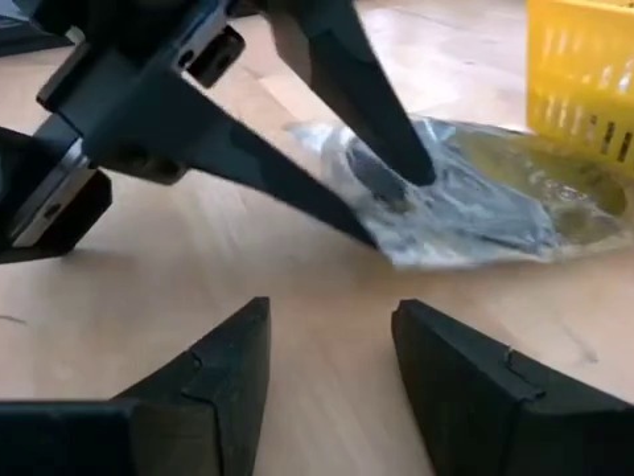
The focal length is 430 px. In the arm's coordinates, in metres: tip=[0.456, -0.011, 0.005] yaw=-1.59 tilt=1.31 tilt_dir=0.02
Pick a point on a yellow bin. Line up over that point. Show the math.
Yellow bin: at (617, 57)
Where the gripper would land: (331, 336)
Error right in the image: about 0.103 m
Error up in the image: about 0.074 m
Image right, in the arm's axes = (cos(yaw), sin(yaw)) = (cos(-1.59), sin(-1.59)) = (-0.019, -1.000)
Image up, in the arm's axes = (-sin(yaw), cos(yaw)) = (1.000, -0.019)
Move = error right * image right + error up * image up = 0.103 * (-0.019, -1.000) + 0.074 * (1.000, -0.019) = (0.072, -0.104) m
New position = tip + move = (0.456, -0.011) + (0.072, -0.104) = (0.528, -0.115) m
Length of the move = sqrt(0.072^2 + (-0.104)^2) = 0.126 m
Already lined up (within 0.02 m)? 0.126 >= 0.02, so no
